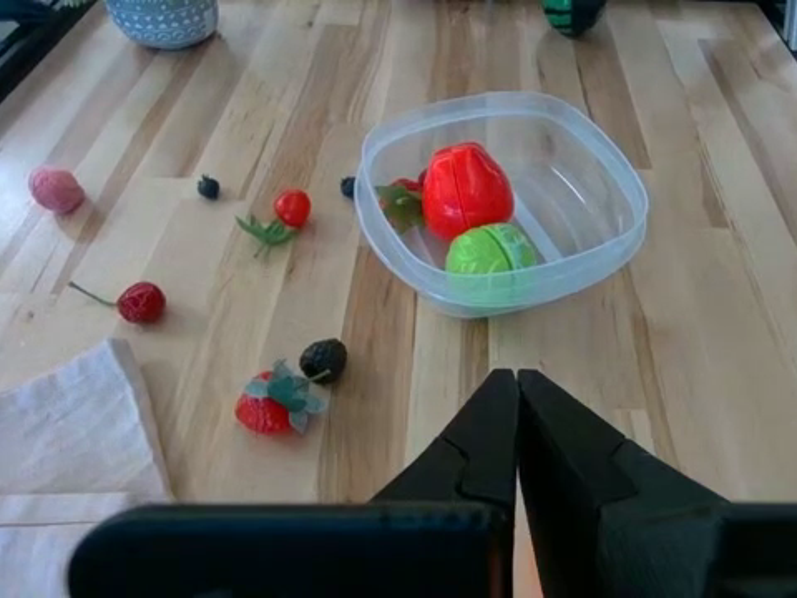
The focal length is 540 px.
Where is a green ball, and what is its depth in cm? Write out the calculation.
Pixel: (492, 249)
Edges: (449, 249), (533, 249)
Size in pixels = 533 - 449 = 84 px
True size: about 4.8 cm
Distance = focal length * true size / size in pixels = 540 * 4.8 / 84 = 30.9 cm
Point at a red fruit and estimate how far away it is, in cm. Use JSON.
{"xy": [293, 205], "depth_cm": 36.3}
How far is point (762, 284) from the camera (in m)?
0.360
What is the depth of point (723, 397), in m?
0.307
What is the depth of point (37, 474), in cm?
25.9
